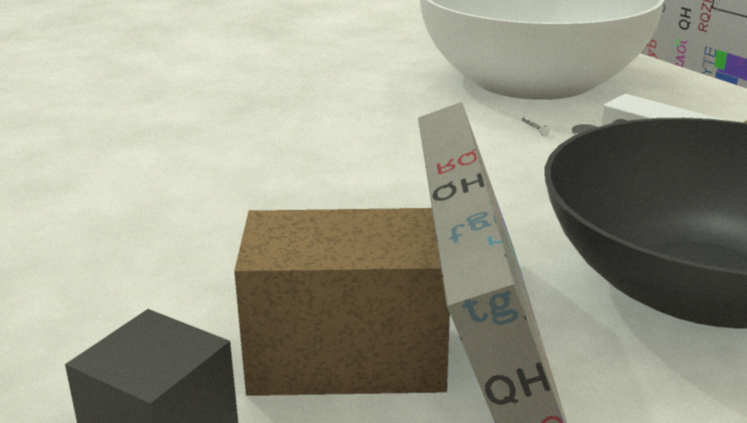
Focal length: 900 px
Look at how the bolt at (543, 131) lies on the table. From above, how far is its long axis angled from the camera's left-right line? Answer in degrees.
62

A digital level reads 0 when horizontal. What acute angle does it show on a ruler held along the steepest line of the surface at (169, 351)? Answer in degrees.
0

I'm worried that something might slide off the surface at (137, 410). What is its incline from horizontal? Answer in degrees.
90

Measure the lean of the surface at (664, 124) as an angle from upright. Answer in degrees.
18

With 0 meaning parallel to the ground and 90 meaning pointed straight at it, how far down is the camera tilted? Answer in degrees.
28

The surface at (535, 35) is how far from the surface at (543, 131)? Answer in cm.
6.7

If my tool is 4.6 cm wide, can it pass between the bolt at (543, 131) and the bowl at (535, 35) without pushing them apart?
No

